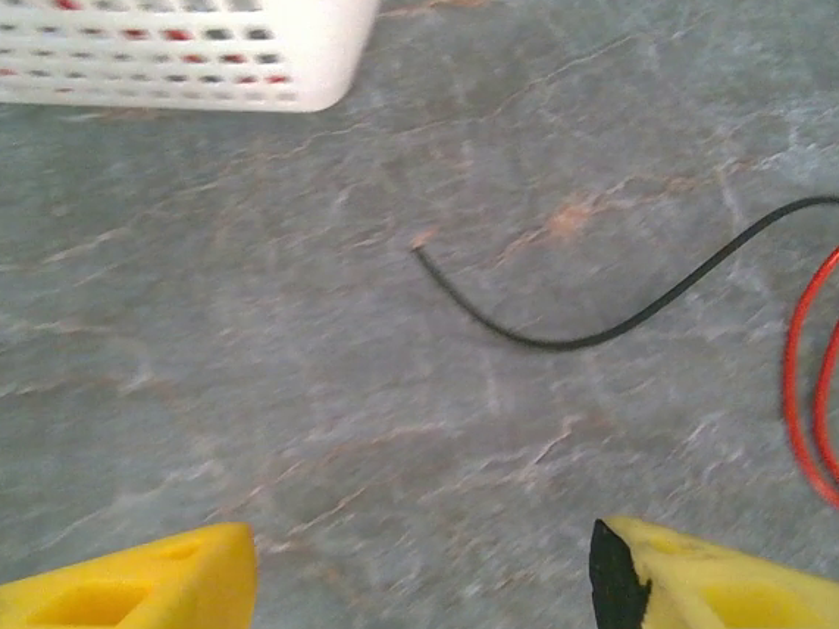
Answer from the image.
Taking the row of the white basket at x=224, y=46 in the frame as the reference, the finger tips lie below it.
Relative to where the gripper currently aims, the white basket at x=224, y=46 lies 5.5cm left and 7.5cm up.
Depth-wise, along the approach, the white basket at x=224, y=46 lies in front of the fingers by 11.0cm.
